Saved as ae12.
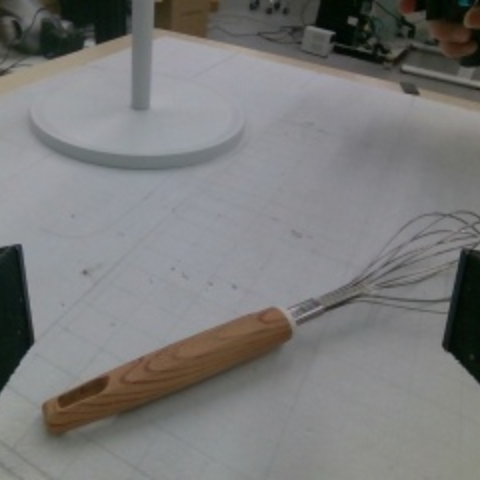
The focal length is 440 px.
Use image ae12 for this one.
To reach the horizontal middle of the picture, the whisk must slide left.
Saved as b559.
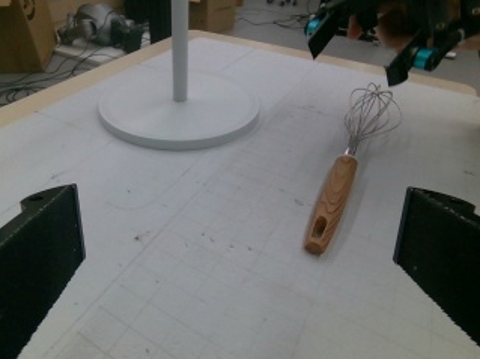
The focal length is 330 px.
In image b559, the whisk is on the right.
